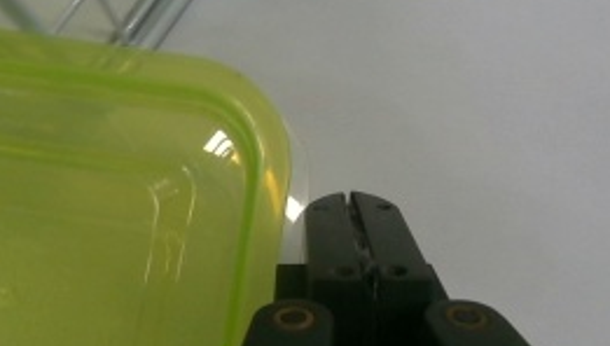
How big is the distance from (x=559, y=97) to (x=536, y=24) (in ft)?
0.083

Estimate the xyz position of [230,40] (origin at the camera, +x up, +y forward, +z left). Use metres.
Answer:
(0.041, 0.162, 0.023)

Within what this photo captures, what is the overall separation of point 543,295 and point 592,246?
0.022 m

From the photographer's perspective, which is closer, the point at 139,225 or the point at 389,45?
the point at 139,225

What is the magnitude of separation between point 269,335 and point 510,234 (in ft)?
0.353

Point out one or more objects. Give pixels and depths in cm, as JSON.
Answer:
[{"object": "container", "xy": [22, 267], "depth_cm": 13.8}]

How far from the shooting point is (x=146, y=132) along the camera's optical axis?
0.502 ft

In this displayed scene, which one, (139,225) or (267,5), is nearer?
(139,225)

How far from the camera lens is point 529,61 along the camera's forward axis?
165mm

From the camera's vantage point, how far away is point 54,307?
13.5 cm

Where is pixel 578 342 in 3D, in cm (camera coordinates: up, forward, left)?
(-4.9, 14.4, -8.0)

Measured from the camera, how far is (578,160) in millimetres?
158

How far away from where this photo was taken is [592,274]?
149mm

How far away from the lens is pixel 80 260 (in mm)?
137

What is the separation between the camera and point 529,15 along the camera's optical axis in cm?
16.9

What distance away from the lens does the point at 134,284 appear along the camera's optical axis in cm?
13.5

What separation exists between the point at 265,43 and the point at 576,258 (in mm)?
116
